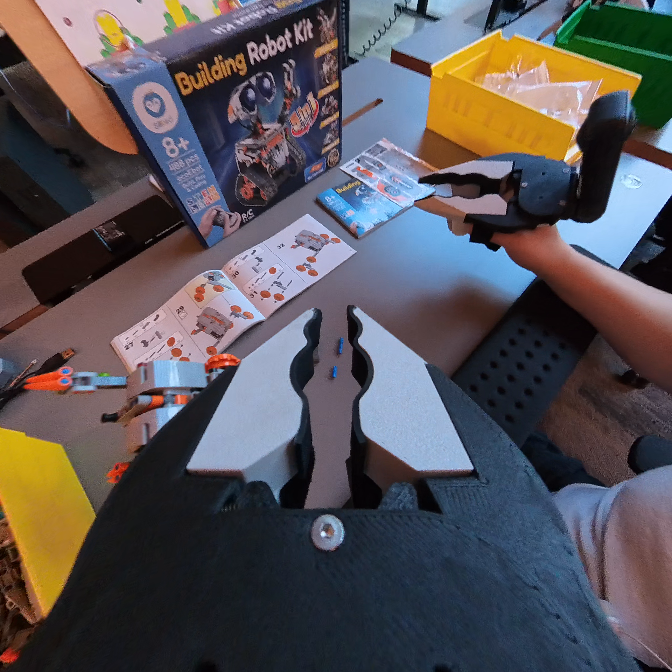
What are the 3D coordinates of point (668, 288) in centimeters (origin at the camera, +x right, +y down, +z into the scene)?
(93.3, -13.4, 79.1)

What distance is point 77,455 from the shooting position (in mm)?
336

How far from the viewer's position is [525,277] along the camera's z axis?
43.0 cm

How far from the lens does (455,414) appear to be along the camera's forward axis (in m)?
0.077

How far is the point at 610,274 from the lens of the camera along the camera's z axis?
13.19 inches

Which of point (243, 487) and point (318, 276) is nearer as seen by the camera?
point (243, 487)

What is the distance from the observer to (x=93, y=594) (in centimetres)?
4.7

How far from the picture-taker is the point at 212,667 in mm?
38

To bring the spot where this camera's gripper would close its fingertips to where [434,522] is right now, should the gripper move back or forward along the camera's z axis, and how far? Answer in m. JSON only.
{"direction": "back", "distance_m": 0.101}

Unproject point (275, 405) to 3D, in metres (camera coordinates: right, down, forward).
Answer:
(-0.017, 0.020, 0.080)

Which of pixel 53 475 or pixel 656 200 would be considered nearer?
pixel 53 475

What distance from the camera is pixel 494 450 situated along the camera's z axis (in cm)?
6.8

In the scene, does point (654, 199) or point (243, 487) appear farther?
point (654, 199)

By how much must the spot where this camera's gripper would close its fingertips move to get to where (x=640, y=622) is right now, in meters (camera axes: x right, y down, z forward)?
(0.238, 0.237, 0.067)

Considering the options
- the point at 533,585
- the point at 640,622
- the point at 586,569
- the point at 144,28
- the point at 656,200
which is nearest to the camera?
the point at 533,585

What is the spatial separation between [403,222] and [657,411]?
49.36 inches

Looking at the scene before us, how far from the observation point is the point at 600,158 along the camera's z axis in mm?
240

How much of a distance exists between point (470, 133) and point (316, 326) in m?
0.628

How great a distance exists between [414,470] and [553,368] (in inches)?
14.75

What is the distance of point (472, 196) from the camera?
1.175ft

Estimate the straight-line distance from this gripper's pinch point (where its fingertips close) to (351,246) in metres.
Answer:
0.344

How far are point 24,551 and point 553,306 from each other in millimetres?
588

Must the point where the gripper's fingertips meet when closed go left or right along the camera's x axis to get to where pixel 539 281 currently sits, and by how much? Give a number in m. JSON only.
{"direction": "right", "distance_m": 0.286}

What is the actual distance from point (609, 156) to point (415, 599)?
13.74 inches

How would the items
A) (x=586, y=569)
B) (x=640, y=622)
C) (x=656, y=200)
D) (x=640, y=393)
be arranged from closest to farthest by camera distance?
(x=640, y=622) → (x=586, y=569) → (x=656, y=200) → (x=640, y=393)

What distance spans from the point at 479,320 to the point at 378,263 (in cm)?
17.3

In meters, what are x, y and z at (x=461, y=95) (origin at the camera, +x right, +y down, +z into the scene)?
(0.226, -0.434, 0.509)
